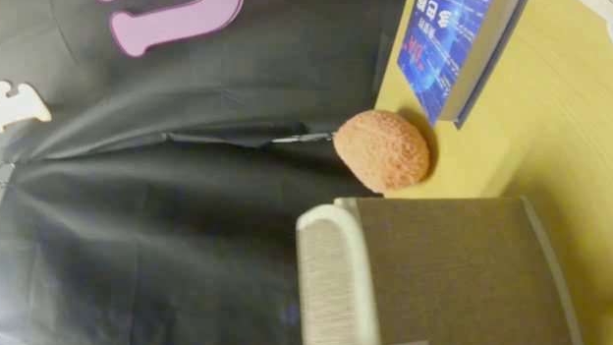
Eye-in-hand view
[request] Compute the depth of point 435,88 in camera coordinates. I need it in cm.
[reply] 34.6cm.
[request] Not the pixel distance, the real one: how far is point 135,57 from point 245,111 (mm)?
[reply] 334mm.
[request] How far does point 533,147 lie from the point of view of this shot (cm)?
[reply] 23.4cm.
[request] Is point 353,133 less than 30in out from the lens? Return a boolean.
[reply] True
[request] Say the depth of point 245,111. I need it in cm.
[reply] 82.3cm.
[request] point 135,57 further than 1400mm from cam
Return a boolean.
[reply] False
